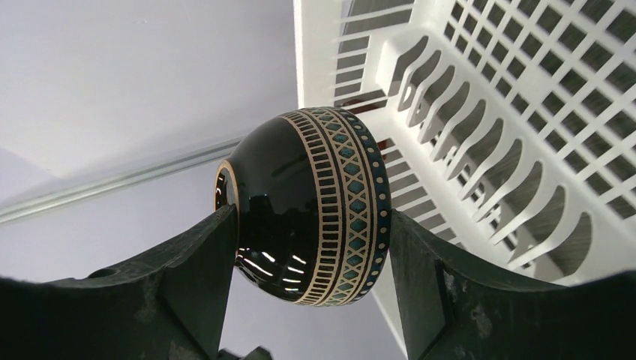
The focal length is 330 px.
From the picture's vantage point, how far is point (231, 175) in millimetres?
151

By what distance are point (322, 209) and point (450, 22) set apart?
0.848ft

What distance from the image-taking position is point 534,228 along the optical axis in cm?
28.8

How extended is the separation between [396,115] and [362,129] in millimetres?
293

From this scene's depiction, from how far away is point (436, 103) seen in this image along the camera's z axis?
32.6 centimetres

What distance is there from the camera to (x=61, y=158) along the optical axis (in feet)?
2.047

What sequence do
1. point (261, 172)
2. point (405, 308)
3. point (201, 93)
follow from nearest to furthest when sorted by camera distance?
point (405, 308), point (261, 172), point (201, 93)

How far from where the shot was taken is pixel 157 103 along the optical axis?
1.904 feet

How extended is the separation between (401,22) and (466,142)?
0.443 ft

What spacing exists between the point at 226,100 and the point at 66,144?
0.300m

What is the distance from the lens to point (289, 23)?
1.703ft

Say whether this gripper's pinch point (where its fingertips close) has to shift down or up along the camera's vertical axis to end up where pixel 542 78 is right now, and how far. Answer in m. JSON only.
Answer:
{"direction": "up", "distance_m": 0.091}

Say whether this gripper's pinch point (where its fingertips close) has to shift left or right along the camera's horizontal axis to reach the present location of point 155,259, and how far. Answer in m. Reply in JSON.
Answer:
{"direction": "left", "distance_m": 0.041}

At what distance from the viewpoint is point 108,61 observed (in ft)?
1.494

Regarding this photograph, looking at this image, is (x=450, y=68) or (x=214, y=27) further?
(x=214, y=27)

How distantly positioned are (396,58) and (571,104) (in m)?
0.157

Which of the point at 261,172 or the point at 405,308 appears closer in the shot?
the point at 405,308

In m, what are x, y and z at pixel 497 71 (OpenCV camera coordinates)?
(0.148, -0.091, 0.267)

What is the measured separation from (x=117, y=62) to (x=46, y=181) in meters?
0.394

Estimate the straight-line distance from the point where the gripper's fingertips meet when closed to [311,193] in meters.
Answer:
0.019

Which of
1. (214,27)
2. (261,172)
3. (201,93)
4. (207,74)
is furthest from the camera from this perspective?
(201,93)

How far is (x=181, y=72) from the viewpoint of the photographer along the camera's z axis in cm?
52.7

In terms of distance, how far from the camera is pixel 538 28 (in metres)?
0.224

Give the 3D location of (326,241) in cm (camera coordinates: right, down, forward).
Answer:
(0.3, 2.5, 13.4)

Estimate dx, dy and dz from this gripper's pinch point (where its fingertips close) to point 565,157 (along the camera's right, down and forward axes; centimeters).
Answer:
(18.3, -3.4, 8.5)

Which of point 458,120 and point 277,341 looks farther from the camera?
point 277,341

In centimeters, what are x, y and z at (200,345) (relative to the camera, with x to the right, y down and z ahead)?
(-3.7, 5.1, 10.0)
